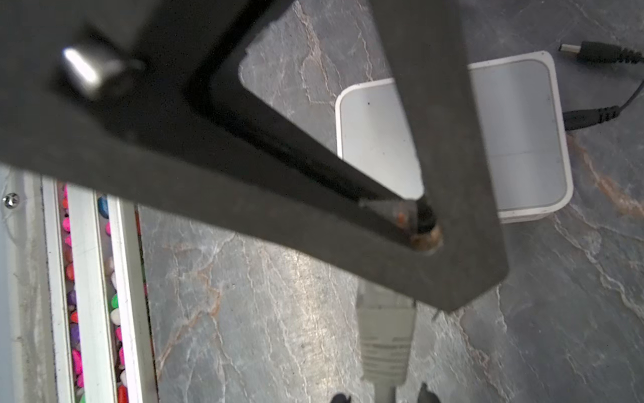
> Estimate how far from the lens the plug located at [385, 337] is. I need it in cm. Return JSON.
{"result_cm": 7.3}
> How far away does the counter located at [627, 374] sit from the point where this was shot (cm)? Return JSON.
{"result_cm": 12.5}
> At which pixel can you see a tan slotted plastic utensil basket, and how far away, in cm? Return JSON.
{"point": null, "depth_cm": null}
